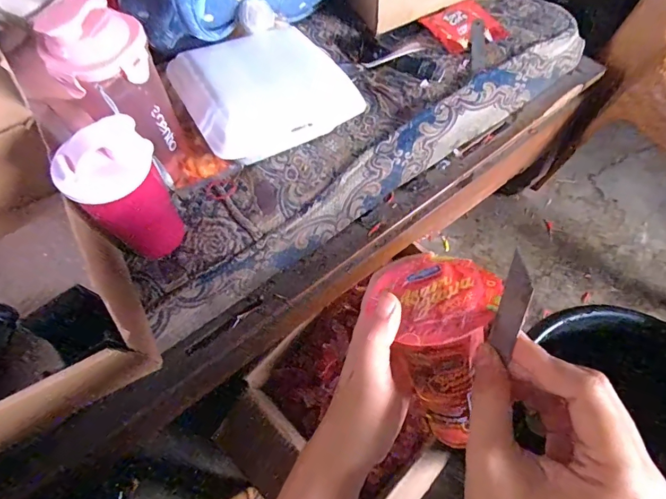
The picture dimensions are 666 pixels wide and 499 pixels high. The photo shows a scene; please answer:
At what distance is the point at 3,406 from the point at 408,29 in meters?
0.63

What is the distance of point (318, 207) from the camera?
465 millimetres

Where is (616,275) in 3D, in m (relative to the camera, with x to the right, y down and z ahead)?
(0.543, 0.050, 0.769)

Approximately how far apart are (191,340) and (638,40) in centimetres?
75.9

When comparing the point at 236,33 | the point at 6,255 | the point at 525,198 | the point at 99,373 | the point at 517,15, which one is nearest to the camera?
the point at 99,373

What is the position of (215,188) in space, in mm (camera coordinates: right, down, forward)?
(-140, -73, 481)

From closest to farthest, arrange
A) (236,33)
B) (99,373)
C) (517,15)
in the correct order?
(99,373) → (236,33) → (517,15)

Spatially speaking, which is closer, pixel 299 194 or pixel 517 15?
pixel 299 194

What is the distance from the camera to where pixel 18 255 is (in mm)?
436

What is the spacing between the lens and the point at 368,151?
487 millimetres

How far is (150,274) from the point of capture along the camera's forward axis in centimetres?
43.9

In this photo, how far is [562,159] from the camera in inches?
29.53

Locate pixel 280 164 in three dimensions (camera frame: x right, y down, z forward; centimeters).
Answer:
(-6.2, -10.2, 48.4)

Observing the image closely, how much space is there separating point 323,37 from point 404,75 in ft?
0.48

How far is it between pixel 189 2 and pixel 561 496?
493mm

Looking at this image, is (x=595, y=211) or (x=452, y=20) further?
(x=595, y=211)

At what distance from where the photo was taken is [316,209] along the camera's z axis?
18.31 inches

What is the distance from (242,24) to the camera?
50.0cm

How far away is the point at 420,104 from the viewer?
0.51 meters

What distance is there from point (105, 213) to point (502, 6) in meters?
0.60

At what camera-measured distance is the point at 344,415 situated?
21.4 cm

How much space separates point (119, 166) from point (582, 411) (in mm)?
353

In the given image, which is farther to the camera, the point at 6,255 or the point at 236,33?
the point at 236,33
